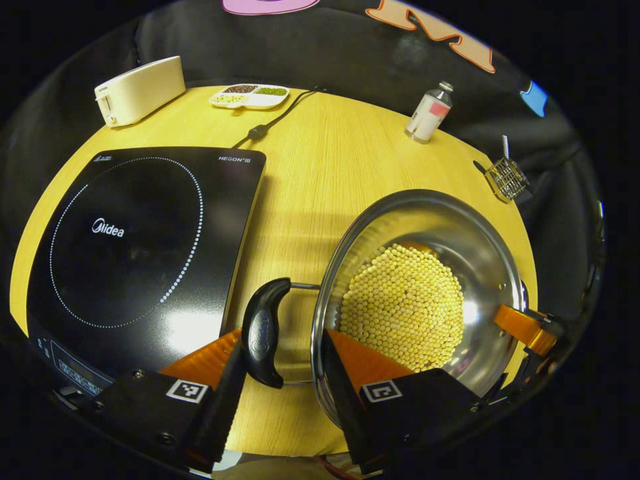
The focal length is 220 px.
So how far away from us is point (207,364) in this picture? I need it in m.
Answer:
Approximately 0.077 m.
Is point (133,205) less than 0.093 m out from the lens? Write 1 for yes and 0 for no.
Answer:
0
How far into the scene is point (191,163), counting from the camera? I need it in m.
Answer:
Its depth is about 0.165 m.
distance camera point (439,228)
I need it in m.
Answer:
About 0.196 m.
